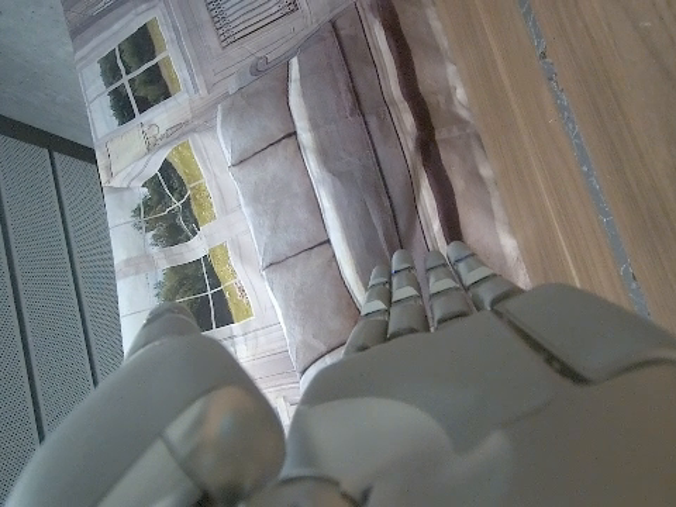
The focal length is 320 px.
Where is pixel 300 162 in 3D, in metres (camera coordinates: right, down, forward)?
(-0.062, -0.145, 0.566)

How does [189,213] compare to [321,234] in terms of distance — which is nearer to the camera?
[321,234]

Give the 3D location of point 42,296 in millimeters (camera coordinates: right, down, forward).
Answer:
(-1036, 143, 1238)

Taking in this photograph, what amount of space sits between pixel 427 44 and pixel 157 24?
0.610 metres

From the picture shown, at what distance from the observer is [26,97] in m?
1.277

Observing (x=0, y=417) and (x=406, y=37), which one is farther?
(x=0, y=417)

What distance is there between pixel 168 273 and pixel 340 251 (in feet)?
1.360

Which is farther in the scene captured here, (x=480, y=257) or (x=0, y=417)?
(x=0, y=417)

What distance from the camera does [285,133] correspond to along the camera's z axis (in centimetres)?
57.3

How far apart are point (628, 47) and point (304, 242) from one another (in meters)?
0.461

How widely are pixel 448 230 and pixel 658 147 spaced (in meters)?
0.356

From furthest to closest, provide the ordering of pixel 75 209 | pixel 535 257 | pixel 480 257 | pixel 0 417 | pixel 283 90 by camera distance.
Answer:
pixel 75 209 → pixel 0 417 → pixel 283 90 → pixel 480 257 → pixel 535 257

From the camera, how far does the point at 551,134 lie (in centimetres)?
29.8

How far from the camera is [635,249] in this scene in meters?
0.221

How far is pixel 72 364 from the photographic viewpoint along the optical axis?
1258mm

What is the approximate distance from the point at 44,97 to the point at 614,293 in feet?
5.803

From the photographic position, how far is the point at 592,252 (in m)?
0.281

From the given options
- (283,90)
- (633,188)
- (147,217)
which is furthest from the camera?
(147,217)

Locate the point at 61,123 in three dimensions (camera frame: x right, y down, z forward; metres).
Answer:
(-1.110, -0.484, 1.422)

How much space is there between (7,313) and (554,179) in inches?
61.16

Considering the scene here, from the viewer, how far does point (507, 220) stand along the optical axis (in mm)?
504

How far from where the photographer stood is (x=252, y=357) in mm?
636

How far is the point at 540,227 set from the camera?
0.386 metres
